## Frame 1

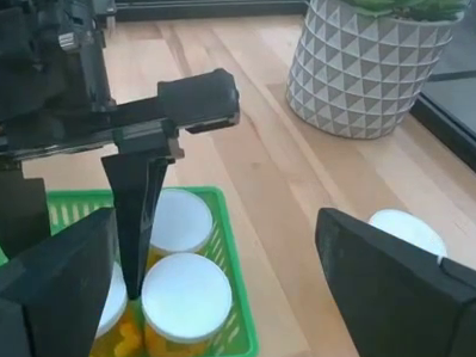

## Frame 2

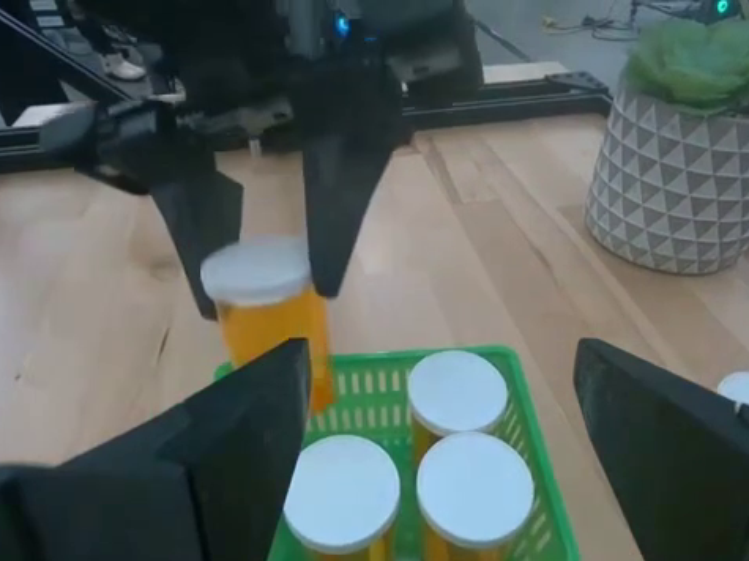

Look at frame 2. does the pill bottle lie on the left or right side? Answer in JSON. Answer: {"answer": "left"}
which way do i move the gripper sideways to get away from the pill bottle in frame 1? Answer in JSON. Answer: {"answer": "right"}
